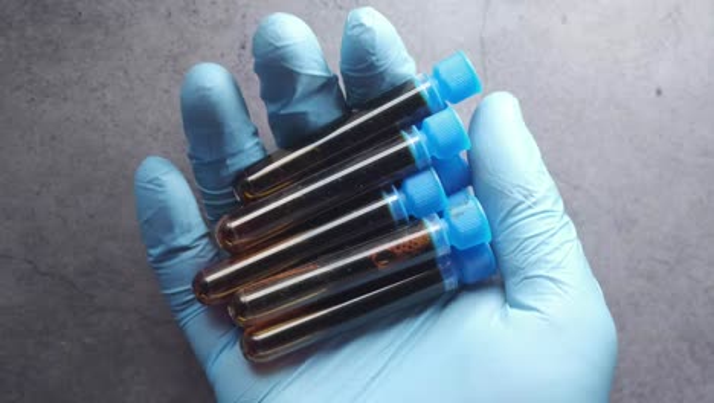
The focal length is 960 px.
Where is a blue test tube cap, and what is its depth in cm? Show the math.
Location: (466, 222)
Endpoints: (459, 193), (472, 246)
Size in the image = √((472 - 459)² + (246 - 193)²) = 55 px
Real size ≈ 1.6 cm
Depth = focal length × real size / size in the image = 960 × 1.6 / 55 = 27.9 cm
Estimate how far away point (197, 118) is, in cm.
30.2
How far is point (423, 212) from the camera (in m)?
0.290
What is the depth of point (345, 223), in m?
0.298
